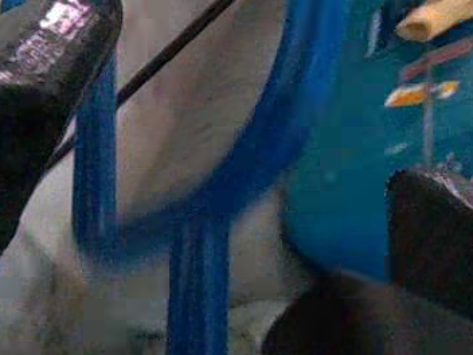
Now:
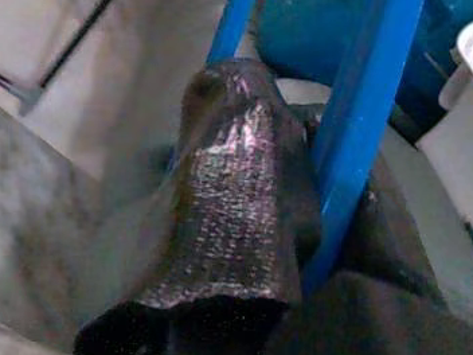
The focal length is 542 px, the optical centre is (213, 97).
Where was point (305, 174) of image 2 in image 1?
on the gripper
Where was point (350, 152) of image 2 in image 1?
moved
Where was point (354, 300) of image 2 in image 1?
on the gripper
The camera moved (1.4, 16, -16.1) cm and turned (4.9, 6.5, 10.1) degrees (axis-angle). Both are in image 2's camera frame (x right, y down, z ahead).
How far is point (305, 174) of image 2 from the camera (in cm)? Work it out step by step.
Match in image 1: it moves with the camera, so can't triangulate
Depth ≈ 6.7 cm
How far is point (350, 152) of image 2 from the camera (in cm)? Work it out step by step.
Match in image 1: it moved, so can't triangulate
Depth ≈ 6.8 cm
